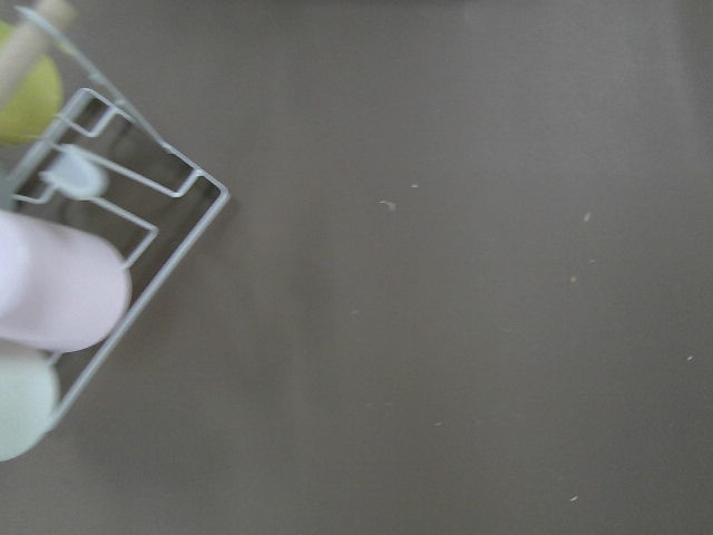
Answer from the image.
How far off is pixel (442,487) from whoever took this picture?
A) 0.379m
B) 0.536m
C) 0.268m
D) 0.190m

A

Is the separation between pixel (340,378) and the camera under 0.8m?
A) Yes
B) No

A

